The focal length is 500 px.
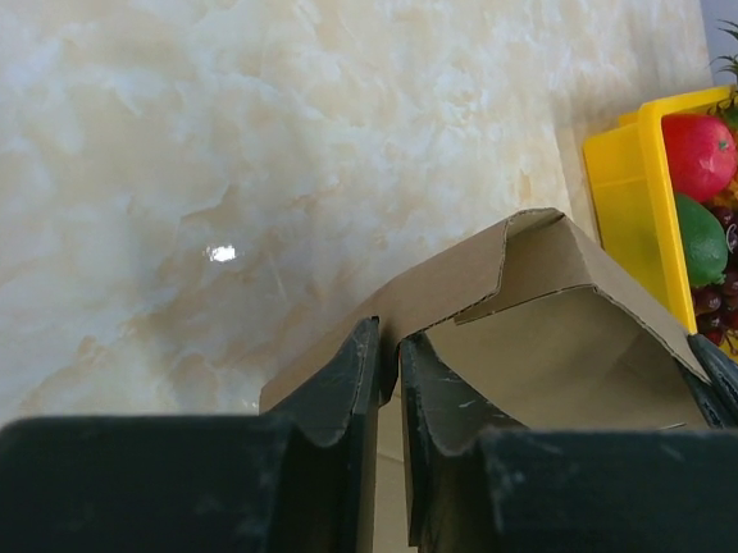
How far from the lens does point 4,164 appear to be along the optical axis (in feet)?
0.54

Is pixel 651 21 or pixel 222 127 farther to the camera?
pixel 651 21

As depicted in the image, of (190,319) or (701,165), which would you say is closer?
(190,319)

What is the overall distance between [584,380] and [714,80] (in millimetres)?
571

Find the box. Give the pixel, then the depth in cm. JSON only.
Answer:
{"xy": [547, 330], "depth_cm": 20.3}

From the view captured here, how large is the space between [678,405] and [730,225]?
27.3 centimetres

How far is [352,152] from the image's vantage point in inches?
9.79

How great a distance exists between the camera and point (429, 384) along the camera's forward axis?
0.09m

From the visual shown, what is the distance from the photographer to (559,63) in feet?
1.22

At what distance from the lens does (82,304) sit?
0.17m

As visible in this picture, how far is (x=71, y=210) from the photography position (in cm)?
17.4

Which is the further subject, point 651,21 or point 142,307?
point 651,21

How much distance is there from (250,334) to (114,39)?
0.12 meters

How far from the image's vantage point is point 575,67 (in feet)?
1.26

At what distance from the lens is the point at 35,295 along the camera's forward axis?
16.7 cm

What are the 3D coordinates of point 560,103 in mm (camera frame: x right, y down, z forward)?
(144, -131, 368)

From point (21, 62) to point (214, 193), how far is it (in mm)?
75

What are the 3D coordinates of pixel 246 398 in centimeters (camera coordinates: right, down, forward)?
(-5.1, 5.1, 21.1)
